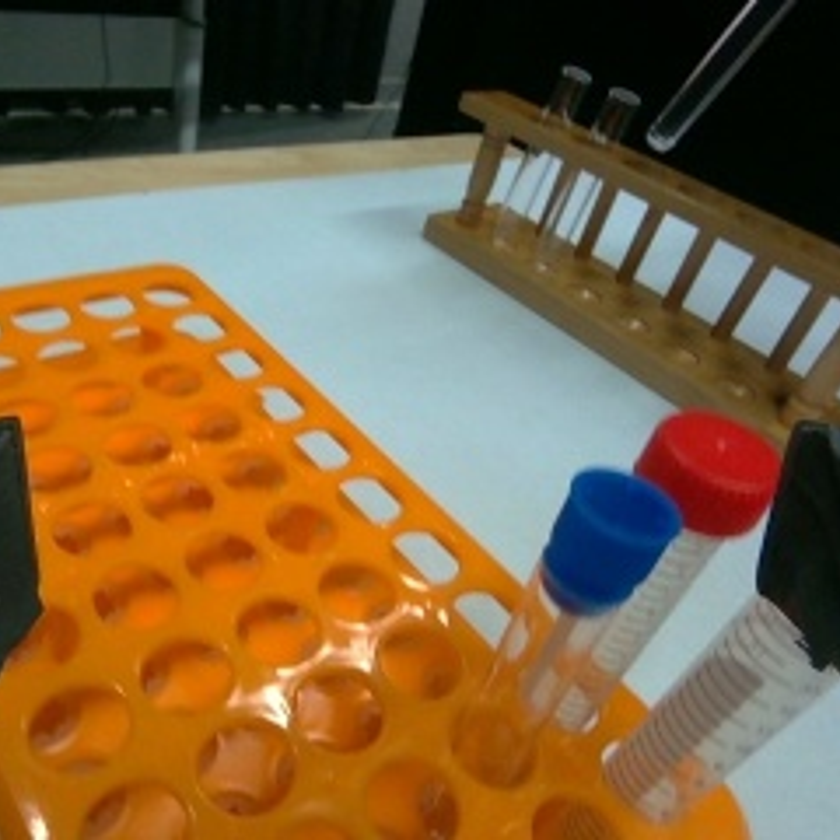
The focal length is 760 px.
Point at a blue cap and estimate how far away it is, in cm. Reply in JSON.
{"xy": [617, 526], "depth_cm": 11.2}
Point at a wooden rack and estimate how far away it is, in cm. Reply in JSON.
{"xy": [684, 355], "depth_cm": 37.5}
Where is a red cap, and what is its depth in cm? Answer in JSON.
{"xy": [708, 463], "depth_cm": 11.9}
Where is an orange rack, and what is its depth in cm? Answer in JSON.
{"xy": [239, 677], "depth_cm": 15.4}
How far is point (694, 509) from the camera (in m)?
0.119
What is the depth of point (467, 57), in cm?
143.5
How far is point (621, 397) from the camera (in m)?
0.359
